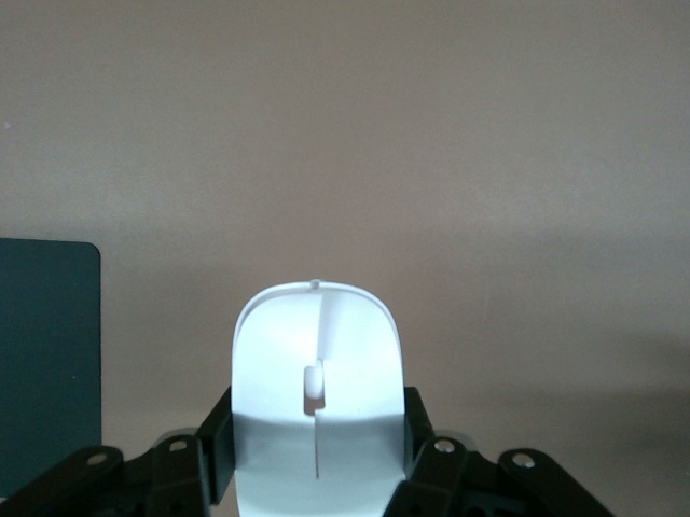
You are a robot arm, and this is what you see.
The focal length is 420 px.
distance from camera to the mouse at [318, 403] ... 5 inches
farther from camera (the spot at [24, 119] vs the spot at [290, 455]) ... the spot at [24, 119]
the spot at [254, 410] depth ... 5 inches
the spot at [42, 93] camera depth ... 12 inches
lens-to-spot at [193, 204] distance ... 13 inches
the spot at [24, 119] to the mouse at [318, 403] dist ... 13 inches
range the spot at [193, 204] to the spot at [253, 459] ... 9 inches
